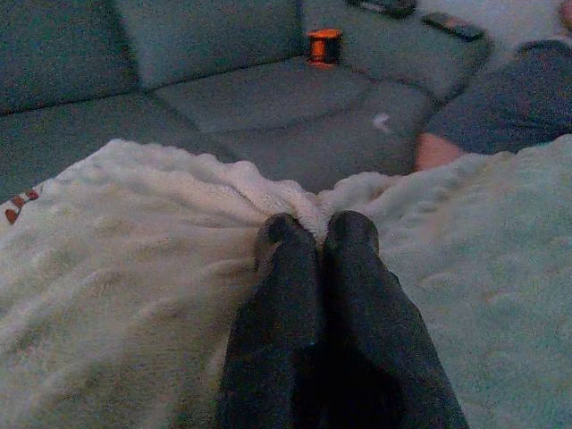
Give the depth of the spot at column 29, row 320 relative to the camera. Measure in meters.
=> The depth is 0.079 m.
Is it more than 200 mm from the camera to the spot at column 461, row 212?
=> no
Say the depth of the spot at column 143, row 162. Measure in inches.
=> Its depth is about 6.1 in.
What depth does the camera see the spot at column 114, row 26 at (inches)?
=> 32.7 in.
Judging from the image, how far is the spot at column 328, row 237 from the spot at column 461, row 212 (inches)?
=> About 2.1 in.
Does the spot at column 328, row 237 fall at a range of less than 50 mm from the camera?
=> no
